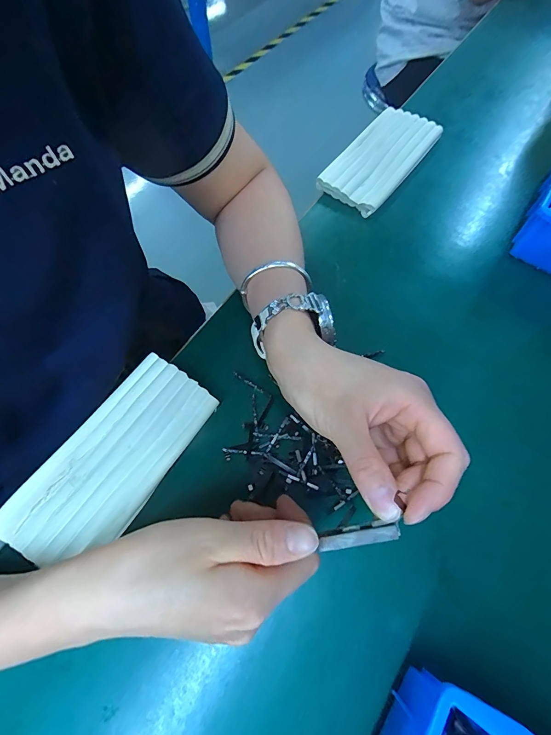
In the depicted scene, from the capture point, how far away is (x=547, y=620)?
0.25 metres

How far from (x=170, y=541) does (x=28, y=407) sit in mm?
160

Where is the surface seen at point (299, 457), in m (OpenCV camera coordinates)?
(0.019, 0.072, 0.281)

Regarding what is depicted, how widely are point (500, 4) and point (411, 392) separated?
3.401ft

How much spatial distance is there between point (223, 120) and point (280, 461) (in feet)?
0.88

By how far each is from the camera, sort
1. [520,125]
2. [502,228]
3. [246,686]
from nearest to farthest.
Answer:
[246,686] < [502,228] < [520,125]

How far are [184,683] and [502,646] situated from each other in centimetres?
21.4

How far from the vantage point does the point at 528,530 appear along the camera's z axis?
0.900 feet

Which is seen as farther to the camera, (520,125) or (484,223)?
(520,125)

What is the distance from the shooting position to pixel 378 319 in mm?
426

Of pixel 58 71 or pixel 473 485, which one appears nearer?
pixel 58 71

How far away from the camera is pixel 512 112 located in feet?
1.66

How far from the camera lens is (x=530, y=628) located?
244 millimetres

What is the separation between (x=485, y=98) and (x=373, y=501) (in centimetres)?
62.0

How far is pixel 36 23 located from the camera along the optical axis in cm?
14.5

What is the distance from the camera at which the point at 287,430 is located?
290 millimetres

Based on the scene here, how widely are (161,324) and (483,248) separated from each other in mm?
360

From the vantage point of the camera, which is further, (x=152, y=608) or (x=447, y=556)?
(x=447, y=556)

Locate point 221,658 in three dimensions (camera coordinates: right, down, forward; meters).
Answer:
(-0.035, 0.191, 0.230)

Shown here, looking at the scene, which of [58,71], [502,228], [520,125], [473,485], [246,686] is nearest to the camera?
[58,71]

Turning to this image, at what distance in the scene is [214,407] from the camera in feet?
0.95

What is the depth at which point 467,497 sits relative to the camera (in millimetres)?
287

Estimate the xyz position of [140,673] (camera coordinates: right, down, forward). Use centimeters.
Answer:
(-8.7, 19.7, 22.5)
